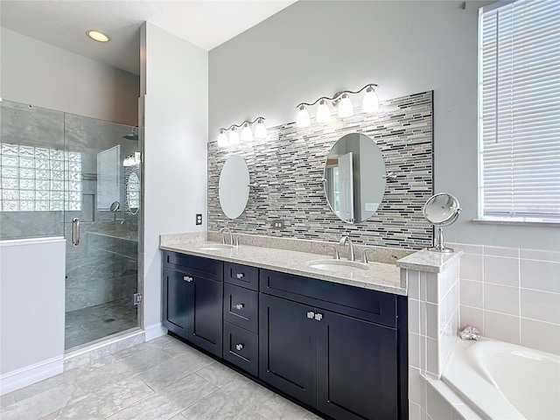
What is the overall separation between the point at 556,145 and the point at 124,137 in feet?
11.7

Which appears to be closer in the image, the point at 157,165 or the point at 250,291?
the point at 250,291

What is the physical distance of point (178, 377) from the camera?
2.04 meters

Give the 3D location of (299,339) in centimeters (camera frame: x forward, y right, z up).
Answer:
(169, 12, -79)

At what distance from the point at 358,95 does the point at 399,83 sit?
0.95ft

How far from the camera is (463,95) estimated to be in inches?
63.3

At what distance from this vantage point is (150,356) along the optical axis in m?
2.35

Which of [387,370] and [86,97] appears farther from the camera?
[86,97]

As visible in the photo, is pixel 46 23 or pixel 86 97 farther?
pixel 86 97

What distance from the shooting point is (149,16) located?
101 inches

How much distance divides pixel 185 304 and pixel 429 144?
7.65 feet

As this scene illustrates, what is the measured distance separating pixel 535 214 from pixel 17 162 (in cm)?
416

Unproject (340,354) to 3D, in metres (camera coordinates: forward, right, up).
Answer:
(1.52, 0.33, -0.79)

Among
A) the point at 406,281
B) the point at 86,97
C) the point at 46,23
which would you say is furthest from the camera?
the point at 86,97

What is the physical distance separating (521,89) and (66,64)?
4.19m

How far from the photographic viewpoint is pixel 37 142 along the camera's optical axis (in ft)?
9.31

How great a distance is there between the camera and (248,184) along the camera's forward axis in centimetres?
279

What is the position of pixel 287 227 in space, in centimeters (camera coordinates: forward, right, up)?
(250, 7, -16)

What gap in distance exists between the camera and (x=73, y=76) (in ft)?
10.5

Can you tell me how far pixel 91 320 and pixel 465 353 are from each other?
3.17 meters

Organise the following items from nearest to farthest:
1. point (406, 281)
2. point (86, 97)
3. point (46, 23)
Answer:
point (406, 281)
point (46, 23)
point (86, 97)

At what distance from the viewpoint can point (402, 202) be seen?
1833mm

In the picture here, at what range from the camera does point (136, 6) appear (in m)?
2.44
